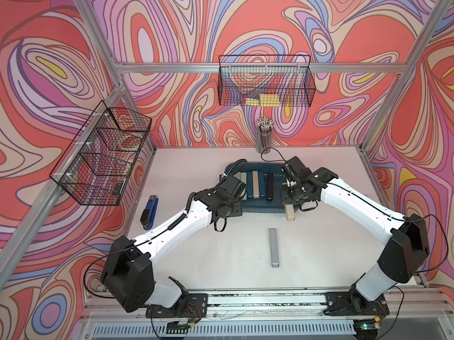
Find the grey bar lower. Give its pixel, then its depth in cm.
(274, 252), 84.3 cm
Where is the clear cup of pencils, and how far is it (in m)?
(264, 134), 1.093 m
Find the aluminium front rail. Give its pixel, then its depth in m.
(232, 315), 0.739 m
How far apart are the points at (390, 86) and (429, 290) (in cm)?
82.7
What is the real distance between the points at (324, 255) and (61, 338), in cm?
89.0
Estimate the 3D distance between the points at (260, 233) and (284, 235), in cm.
9.8
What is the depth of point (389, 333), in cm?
69.4
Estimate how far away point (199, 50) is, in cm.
88.2
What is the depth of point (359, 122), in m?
1.160
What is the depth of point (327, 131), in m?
1.196
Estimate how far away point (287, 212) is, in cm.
80.9
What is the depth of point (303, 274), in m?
0.819
